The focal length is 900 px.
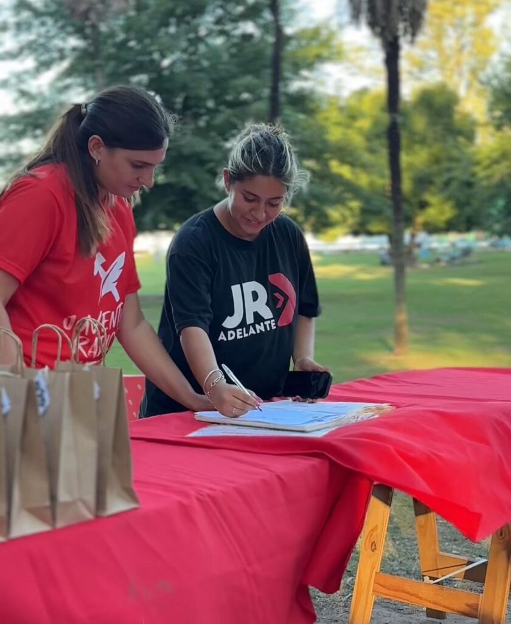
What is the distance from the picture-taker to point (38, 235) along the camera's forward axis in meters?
2.27

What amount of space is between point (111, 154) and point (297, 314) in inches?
41.8

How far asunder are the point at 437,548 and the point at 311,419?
1.21 m

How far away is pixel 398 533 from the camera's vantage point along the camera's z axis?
475 centimetres

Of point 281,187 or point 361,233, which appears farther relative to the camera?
point 361,233

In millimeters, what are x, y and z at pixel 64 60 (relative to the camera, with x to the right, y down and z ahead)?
(-5279, -6947, 25031)

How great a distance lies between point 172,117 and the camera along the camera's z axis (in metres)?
2.58

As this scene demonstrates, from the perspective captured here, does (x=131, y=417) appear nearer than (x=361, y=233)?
Yes

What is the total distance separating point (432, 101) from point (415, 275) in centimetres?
815

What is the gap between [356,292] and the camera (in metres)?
32.7

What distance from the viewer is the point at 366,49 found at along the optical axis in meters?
31.2

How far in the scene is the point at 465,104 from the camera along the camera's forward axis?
43.6m

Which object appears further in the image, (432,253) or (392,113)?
(432,253)

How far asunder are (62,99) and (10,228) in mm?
23957

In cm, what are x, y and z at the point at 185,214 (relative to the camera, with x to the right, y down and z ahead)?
(-192, -268, 2497)

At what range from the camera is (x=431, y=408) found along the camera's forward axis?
256 cm

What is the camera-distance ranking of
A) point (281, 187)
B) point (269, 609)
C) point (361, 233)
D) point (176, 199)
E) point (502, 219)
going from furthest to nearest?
point (361, 233) > point (502, 219) > point (176, 199) > point (281, 187) > point (269, 609)

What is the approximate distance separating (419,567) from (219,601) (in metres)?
2.57

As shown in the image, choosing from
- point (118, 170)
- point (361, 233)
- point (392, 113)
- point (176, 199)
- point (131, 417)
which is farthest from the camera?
point (361, 233)

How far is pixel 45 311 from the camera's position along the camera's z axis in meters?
2.38

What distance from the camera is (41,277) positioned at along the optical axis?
7.68 feet

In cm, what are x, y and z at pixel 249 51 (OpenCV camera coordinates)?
(-16, -742, 2581)

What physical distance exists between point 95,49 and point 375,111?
18656mm
